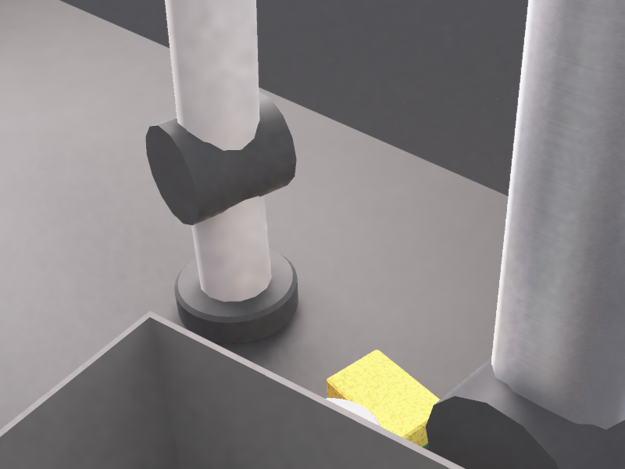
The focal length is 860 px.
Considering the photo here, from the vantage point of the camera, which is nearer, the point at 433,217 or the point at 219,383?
the point at 219,383

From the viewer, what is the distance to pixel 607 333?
0.44 m

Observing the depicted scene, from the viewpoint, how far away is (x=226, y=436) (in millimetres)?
559

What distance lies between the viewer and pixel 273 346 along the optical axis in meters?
0.83

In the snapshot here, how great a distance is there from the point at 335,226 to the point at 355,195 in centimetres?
6.8

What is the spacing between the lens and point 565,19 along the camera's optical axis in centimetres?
36.1

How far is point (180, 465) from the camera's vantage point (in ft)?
2.04

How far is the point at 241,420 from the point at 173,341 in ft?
0.21

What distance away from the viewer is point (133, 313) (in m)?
0.88

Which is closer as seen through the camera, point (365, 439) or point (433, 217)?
point (365, 439)

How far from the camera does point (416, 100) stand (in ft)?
9.18

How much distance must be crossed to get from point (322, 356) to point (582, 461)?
36.9cm

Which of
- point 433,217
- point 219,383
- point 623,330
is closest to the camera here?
point 623,330

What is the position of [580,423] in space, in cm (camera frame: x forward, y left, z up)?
(48.2, -15.0, -10.5)

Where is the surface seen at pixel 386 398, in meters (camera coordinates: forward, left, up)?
(0.723, -0.062, -0.137)

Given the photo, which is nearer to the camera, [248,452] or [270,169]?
[248,452]

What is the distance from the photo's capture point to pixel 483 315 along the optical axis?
0.85 m

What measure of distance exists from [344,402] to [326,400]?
0.419ft

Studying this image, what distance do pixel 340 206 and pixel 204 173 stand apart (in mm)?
322

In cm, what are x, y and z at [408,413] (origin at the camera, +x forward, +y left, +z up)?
(70.8, -7.9, -14.7)

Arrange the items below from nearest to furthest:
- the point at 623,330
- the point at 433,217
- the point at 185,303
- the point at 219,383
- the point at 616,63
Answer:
the point at 616,63
the point at 623,330
the point at 219,383
the point at 185,303
the point at 433,217

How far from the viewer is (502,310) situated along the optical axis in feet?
1.57
